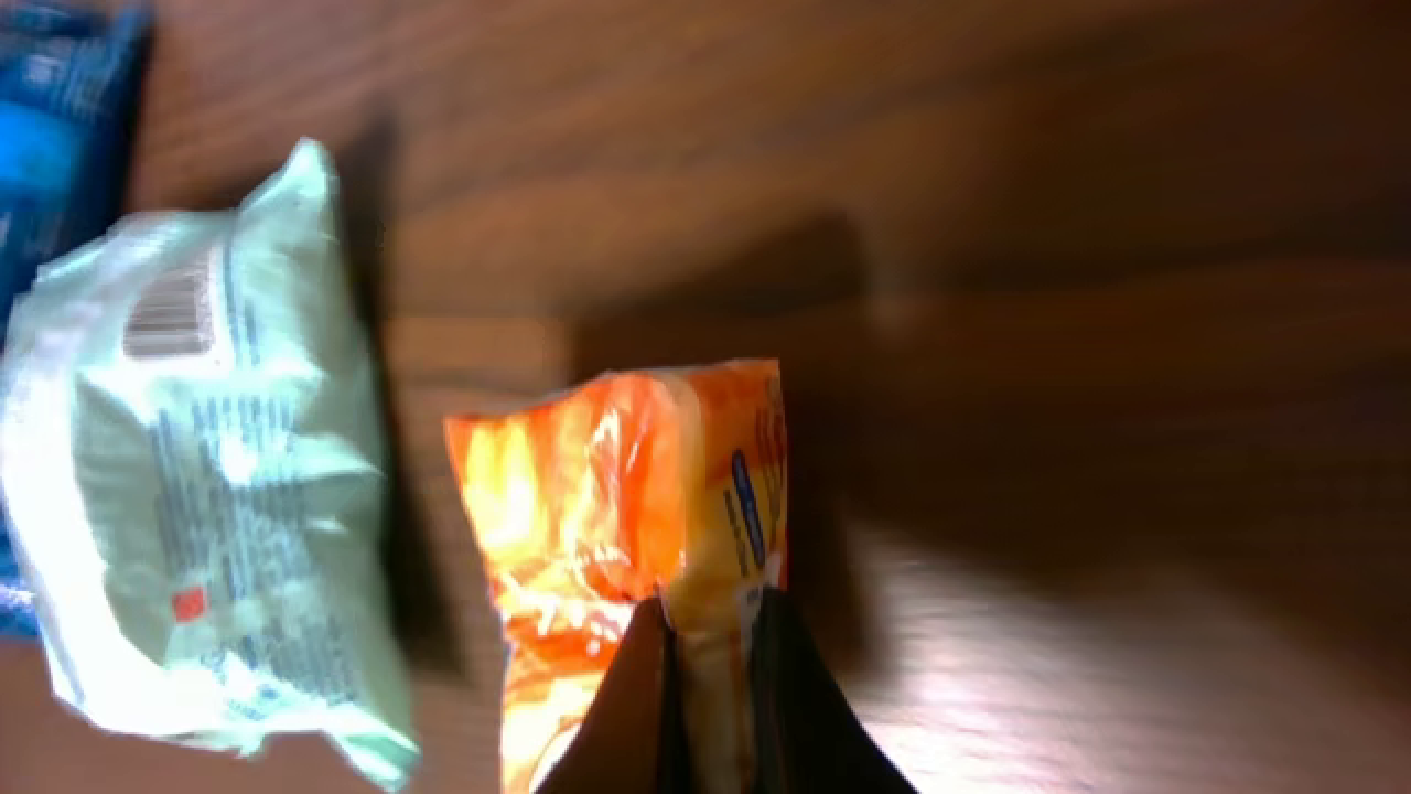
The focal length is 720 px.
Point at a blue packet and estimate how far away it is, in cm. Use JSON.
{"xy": [71, 54], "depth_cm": 17.0}
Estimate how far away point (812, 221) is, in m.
0.113
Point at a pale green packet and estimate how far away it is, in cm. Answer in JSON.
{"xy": [192, 448], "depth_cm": 13.0}
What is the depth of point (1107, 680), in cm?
10.2
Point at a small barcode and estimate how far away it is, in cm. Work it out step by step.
Position in the image: (168, 323)
Endpoints: (135, 310), (207, 305)
Span in pixels = √((207 - 135)² + (310 - 305)²) = 72 px
Physical span ≈ 1.3 cm
Distance = focal length · physical span / span in pixels = 720 · 1.3 / 72 = 13.0 cm
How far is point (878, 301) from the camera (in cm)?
11.0
